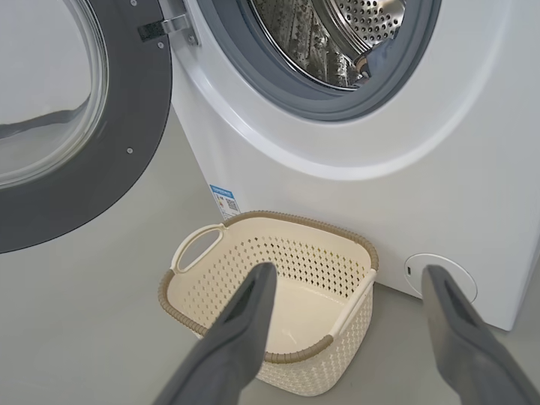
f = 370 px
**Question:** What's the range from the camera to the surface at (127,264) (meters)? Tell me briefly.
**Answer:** The surface at (127,264) is at a depth of 0.791m.

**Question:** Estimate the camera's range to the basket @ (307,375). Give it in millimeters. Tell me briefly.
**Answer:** The range from the camera to the basket @ (307,375) is 400mm.

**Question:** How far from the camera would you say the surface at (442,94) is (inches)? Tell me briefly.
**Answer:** From where the picture was taken, the surface at (442,94) is about 13.1in away.

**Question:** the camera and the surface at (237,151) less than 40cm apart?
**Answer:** No.

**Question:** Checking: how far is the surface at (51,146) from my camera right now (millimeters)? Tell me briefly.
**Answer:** In this image, the depth of the surface at (51,146) is roughly 470mm.

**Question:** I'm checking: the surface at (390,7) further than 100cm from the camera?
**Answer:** No.

